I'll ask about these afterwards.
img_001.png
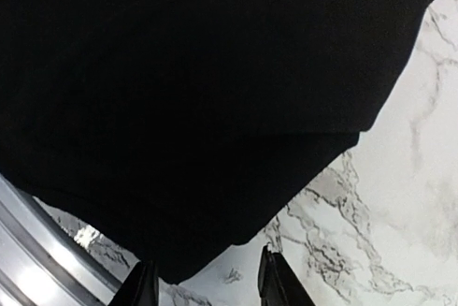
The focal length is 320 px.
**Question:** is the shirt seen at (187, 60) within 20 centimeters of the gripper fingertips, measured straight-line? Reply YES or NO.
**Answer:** YES.

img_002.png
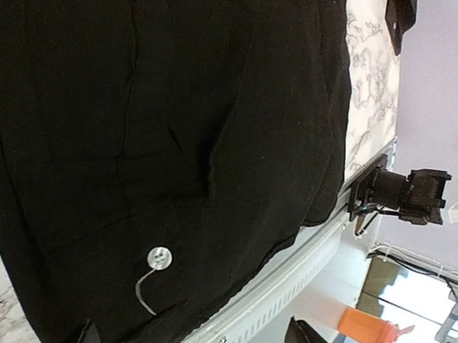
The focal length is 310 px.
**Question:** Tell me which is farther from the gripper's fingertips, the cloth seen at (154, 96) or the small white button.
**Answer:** The cloth.

